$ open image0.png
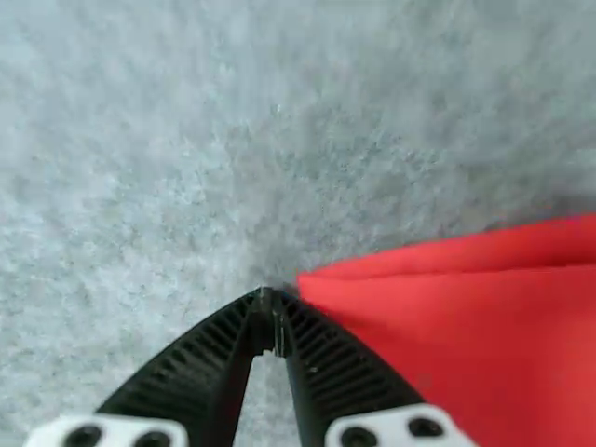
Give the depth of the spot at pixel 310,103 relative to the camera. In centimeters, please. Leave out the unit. 11.0
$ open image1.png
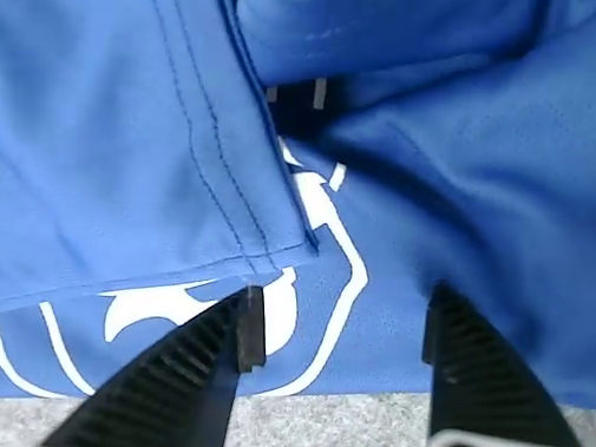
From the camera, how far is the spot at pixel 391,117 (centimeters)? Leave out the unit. 12.8
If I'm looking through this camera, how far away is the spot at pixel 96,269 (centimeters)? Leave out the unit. 16.6
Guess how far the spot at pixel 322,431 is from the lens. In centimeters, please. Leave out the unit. 19.3
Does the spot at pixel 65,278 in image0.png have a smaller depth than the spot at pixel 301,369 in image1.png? yes
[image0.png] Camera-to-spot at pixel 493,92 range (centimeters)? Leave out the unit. 10.8
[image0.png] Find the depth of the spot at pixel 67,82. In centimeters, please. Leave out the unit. 11.0
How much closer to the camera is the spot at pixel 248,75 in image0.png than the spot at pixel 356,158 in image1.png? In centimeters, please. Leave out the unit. 2.3
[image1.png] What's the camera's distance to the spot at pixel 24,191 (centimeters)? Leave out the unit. 16.3
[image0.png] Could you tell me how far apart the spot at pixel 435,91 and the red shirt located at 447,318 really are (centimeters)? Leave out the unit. 6.1
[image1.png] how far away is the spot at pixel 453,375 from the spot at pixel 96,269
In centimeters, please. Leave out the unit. 11.4
